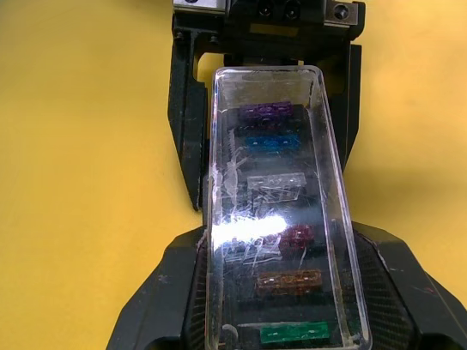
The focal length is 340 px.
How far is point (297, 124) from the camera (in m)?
0.111
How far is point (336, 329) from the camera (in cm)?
7.8
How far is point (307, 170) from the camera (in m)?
0.102
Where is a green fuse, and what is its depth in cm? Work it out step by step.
Pixel: (307, 330)
Endpoints: (260, 335), (327, 329)
Span in pixels = √((327 - 260)² + (335 - 329)²) = 67 px
Physical span ≈ 1.6 cm
Depth = focal length × physical span / span in pixels = 340 × 1.6 / 67 = 8.1 cm
